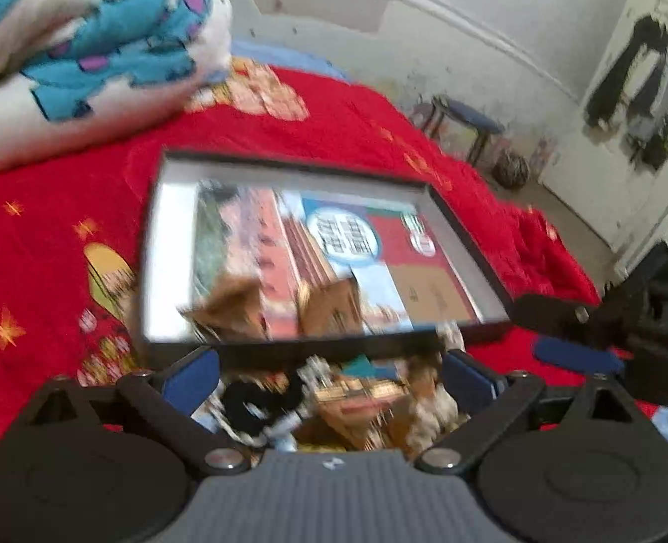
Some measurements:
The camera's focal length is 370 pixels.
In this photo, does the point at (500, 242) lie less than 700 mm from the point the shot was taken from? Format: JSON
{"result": true}
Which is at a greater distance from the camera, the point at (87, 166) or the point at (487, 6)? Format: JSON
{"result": "point at (487, 6)"}
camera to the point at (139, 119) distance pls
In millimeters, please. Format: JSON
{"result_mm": 370}
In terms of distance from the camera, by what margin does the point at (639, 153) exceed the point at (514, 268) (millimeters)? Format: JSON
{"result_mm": 1485}
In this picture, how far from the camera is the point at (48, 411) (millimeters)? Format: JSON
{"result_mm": 69}
